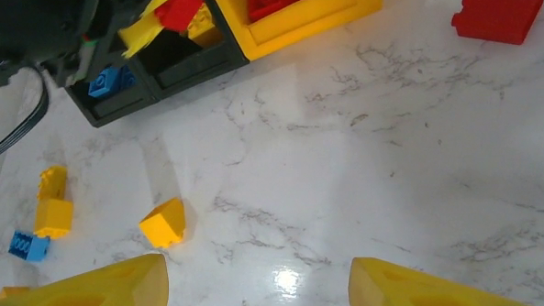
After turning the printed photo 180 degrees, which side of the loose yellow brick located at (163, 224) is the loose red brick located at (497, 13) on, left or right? left
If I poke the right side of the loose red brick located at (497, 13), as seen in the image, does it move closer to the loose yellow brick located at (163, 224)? yes
